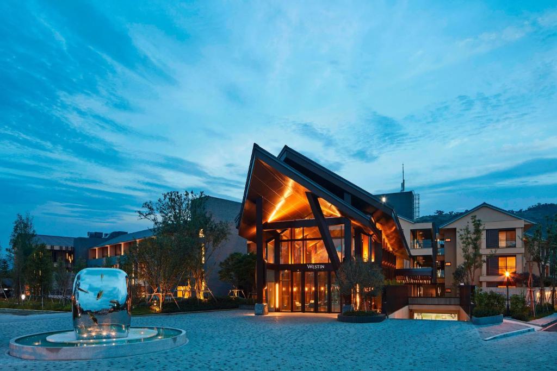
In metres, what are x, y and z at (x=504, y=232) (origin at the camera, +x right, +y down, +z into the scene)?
(25.26, 5.23, 57.25)

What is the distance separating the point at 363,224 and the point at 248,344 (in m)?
15.6

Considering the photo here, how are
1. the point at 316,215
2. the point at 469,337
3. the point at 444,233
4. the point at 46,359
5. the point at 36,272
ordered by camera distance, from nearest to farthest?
the point at 46,359
the point at 469,337
the point at 316,215
the point at 36,272
the point at 444,233

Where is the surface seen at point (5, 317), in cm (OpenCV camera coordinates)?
(-1631, 790, 3062)

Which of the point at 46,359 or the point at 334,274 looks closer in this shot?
the point at 46,359

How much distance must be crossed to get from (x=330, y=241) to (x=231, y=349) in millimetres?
16460

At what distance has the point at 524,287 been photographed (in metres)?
46.7

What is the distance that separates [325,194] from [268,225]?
20.6 feet

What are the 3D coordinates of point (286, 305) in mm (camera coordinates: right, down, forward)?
(582, 8294, 35344)

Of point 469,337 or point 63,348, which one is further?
point 469,337

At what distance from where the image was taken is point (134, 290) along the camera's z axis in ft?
126

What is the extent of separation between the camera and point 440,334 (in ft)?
68.2

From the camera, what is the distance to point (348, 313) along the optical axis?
27.2m

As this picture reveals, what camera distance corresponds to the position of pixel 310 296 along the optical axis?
34469mm

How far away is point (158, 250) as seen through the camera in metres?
33.5

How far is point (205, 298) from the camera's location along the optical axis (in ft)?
140

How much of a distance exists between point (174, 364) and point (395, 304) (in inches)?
936

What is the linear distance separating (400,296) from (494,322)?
10.8m

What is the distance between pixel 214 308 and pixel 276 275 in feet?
17.1

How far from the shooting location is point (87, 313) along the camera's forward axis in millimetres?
15594

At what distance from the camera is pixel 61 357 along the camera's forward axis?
14.0m

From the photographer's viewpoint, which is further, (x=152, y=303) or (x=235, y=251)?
(x=235, y=251)

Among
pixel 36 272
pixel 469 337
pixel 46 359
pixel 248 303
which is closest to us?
pixel 46 359
